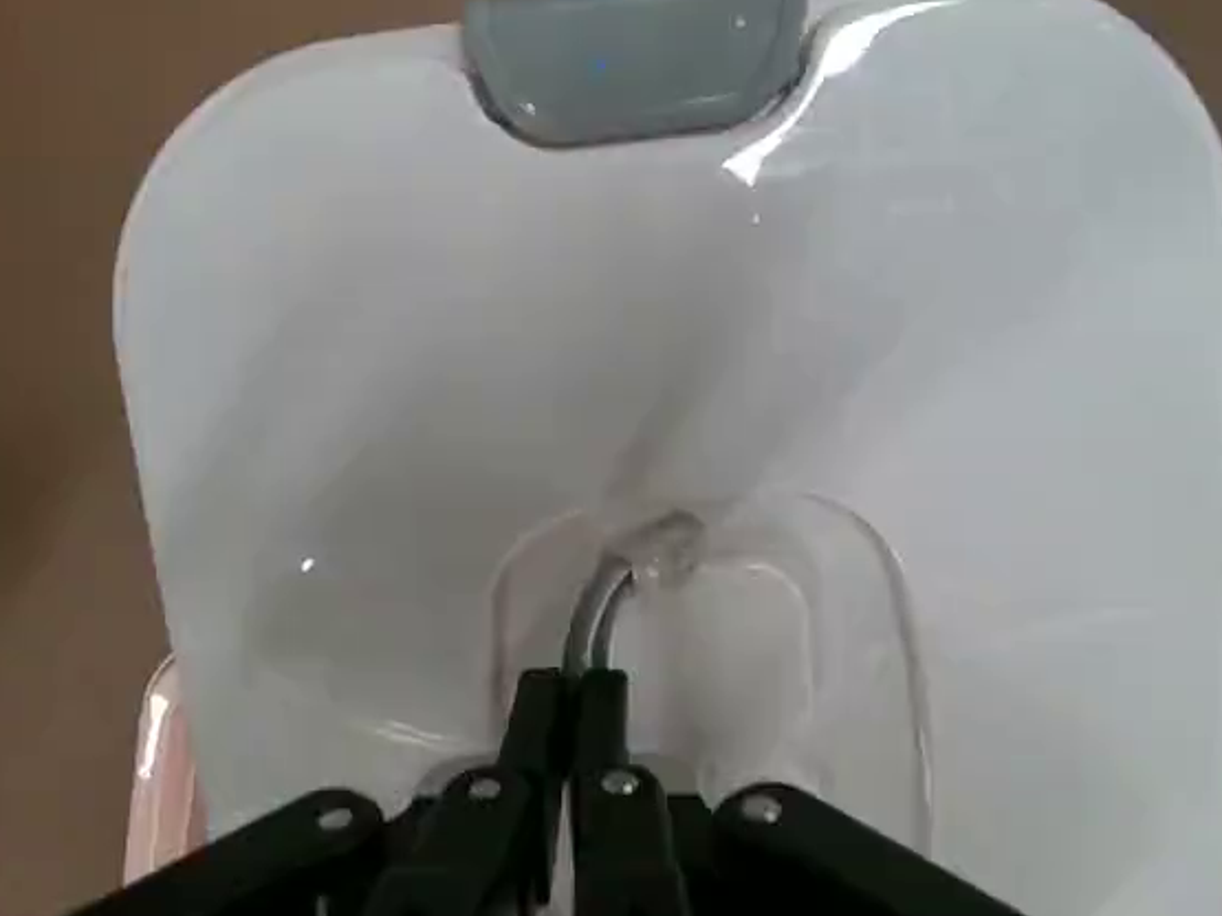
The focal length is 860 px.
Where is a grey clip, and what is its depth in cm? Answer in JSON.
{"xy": [674, 51], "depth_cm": 15.8}
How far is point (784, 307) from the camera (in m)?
0.173
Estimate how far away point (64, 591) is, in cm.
49.0
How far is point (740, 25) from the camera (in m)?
0.157
